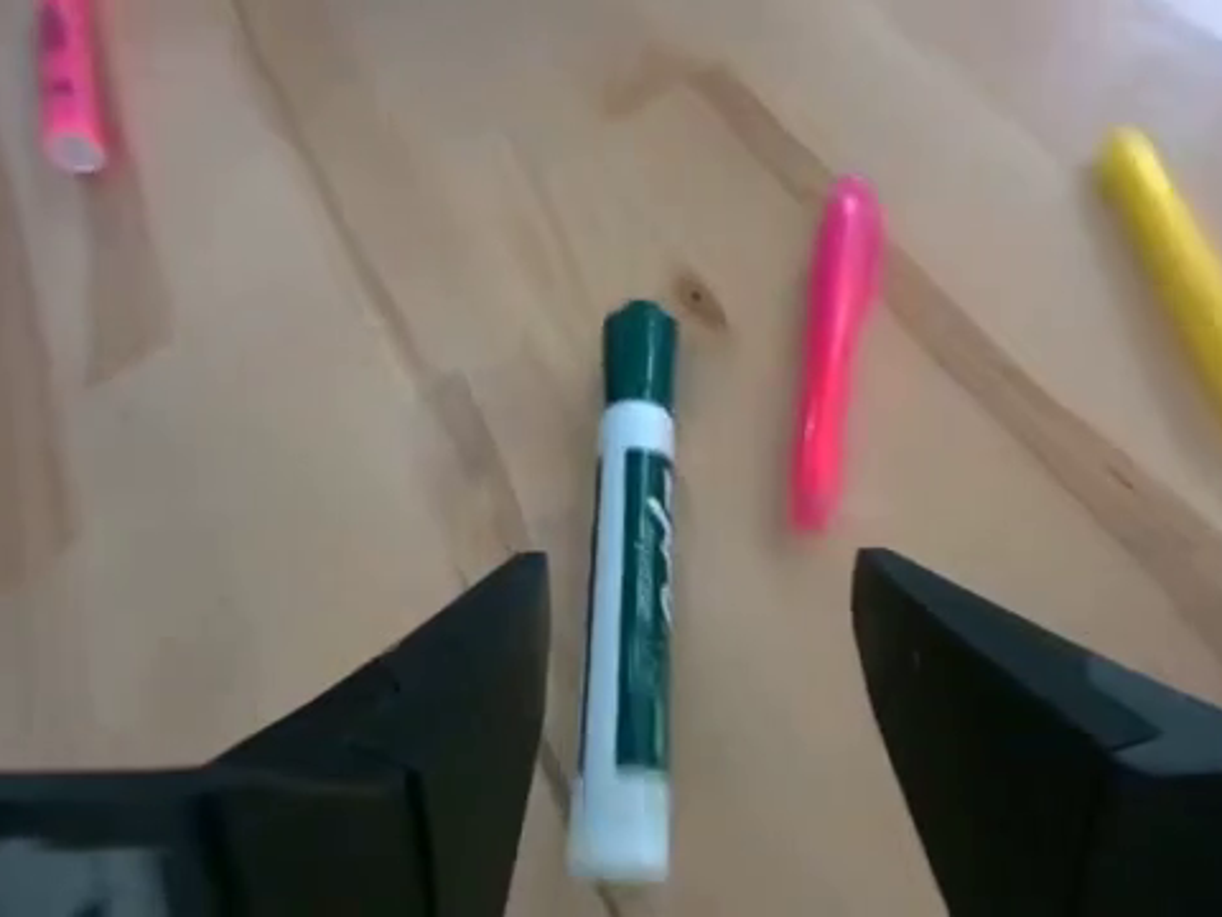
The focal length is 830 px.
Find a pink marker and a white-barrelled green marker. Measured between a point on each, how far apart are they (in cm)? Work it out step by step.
Pink marker: at (831, 345), depth ≈ 18.6 cm
White-barrelled green marker: at (632, 587), depth ≈ 16.1 cm
Gap across the image ≈ 6.7 cm
Depth gap = 18.6 - 16.1 = 2.5 cm
Total distance = sqrt(gap across the image^2 + depth gap^2) = sqrt(6.7^2 + 2.5^2) = 7.2 cm
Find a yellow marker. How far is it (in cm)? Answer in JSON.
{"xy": [1207, 291], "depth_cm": 16.9}
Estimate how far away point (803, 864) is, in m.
0.15
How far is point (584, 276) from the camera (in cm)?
21.8
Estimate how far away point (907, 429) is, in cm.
18.1
